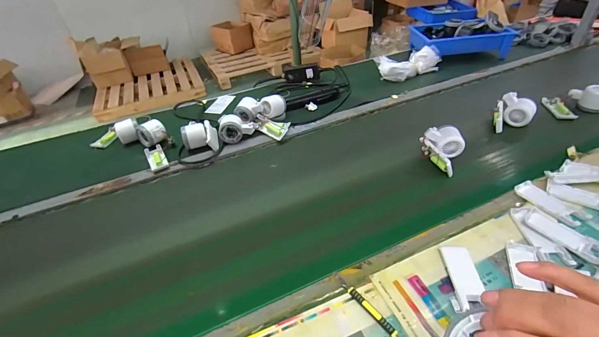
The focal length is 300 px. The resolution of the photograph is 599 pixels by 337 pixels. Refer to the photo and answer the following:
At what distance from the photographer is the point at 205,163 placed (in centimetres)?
74.4

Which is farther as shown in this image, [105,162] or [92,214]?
[105,162]

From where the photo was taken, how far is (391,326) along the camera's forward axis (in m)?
0.391

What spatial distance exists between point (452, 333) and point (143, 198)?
633 millimetres

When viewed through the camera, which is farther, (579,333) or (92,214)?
(92,214)

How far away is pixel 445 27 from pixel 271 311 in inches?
44.71

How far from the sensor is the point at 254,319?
1.391 feet

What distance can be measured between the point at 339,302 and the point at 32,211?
0.666 meters

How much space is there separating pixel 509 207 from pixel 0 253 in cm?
94.9

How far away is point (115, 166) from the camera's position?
0.787 metres

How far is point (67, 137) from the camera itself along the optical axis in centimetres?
84.7

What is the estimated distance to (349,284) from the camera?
440 millimetres

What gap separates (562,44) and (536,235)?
1046 millimetres

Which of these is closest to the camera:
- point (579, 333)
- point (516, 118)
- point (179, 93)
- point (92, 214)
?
point (579, 333)

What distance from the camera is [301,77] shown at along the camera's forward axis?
1.037m

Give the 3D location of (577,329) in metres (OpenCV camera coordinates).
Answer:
(0.160, 0.093, 0.176)

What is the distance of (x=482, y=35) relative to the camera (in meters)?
1.039

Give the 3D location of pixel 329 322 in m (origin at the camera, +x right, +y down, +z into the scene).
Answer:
(0.041, 0.207, 0.408)

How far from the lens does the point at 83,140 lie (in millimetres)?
840

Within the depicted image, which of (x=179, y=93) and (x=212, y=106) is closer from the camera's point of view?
(x=212, y=106)

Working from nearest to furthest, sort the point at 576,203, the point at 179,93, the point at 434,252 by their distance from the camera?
1. the point at 434,252
2. the point at 576,203
3. the point at 179,93

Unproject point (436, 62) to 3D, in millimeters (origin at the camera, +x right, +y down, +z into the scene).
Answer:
(460, -356, 1020)

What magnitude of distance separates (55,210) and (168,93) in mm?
2218
